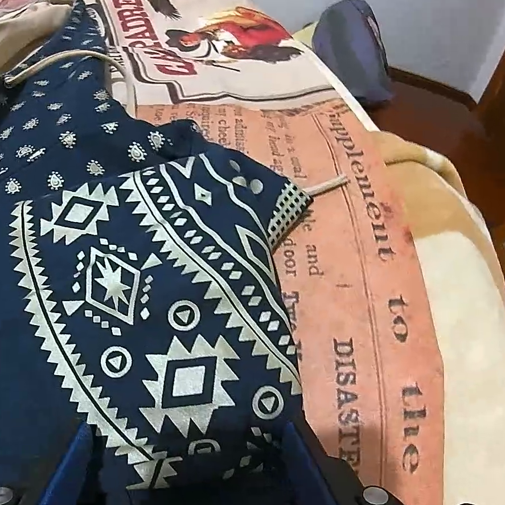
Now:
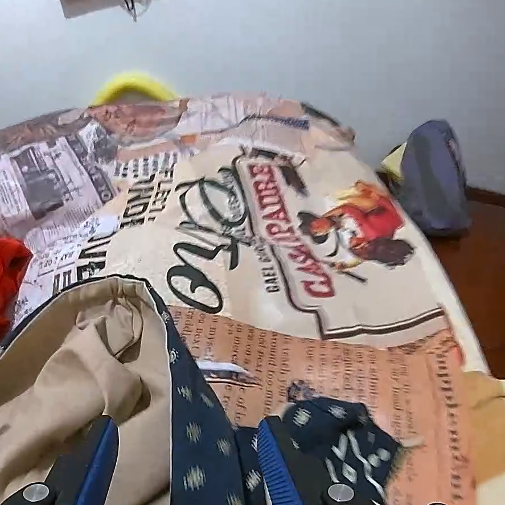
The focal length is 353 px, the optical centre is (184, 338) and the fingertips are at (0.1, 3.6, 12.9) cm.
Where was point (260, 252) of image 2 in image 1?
[116, 56]
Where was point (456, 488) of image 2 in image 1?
[382, 241]
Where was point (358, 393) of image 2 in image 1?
[220, 140]
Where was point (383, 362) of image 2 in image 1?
[254, 116]
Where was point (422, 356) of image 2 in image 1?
[309, 116]
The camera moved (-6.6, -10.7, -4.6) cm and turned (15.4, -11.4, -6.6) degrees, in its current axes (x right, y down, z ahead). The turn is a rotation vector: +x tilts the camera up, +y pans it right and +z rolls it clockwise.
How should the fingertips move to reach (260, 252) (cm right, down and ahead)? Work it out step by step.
In image 1: (116, 56)
Lens distortion: too large to triangulate
Estimated depth ≈ 34.9 cm
Right of the camera ≈ 7.8 cm
Down from the camera ≈ -8.9 cm
From the fingertips = (right, down, depth) − fingertips = (7.8, -8.9, 34.9) − (0.1, 3.6, 12.9) = (7.7, -12.5, 22.0) cm
If I closed now, would that point be between the fingertips? no
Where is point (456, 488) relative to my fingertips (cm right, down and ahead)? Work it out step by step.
In image 1: (382, 241)
Lens distortion: too large to triangulate
Estimated depth ≈ 18.3 cm
Right of the camera ≈ 20.0 cm
Down from the camera ≈ 11.0 cm
From the fingertips = (right, down, depth) − fingertips = (20.0, 11.0, 18.3) − (0.1, 3.6, 12.9) = (19.9, 7.4, 5.4) cm
If I closed now, would that point be between the fingertips? no
